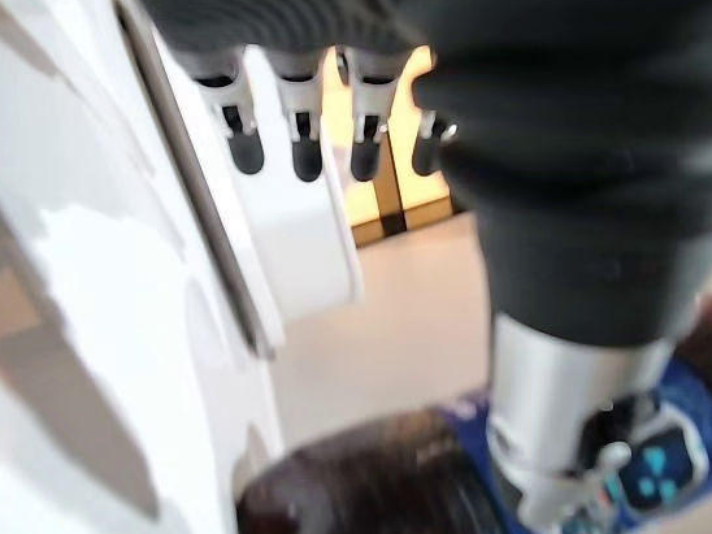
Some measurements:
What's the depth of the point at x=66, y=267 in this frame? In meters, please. 0.085 m
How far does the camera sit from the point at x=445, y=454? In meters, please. 0.129 m
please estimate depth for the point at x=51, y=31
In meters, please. 0.129 m
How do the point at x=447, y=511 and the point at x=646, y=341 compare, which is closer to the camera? The point at x=646, y=341
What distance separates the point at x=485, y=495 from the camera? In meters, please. 0.121 m
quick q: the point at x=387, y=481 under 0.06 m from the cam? No
